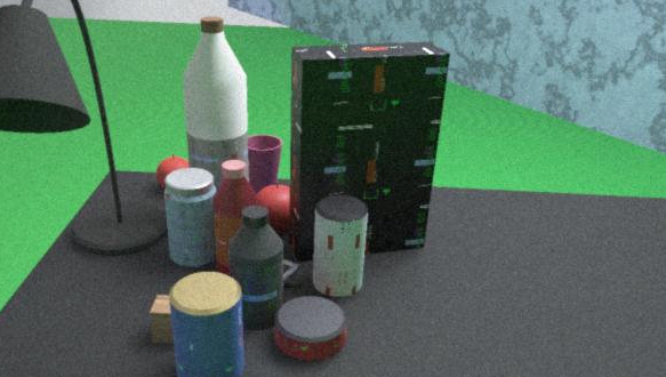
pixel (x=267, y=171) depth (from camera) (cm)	106
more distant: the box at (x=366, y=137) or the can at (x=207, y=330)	box
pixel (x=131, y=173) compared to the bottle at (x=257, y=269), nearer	bottle at (x=257, y=269)
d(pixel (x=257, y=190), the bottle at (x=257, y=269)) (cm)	38
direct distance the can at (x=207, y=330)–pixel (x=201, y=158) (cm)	34
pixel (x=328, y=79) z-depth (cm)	79
